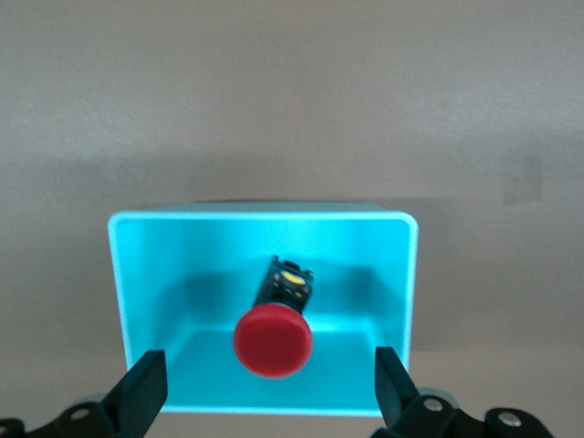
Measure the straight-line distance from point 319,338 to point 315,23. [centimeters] 20.1 centimeters
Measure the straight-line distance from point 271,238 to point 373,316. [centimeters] 8.4 centimeters
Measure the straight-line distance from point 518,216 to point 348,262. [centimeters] 11.4 centimeters
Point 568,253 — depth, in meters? 0.232 meters
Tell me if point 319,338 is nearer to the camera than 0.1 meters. no
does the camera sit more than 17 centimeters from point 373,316 yes
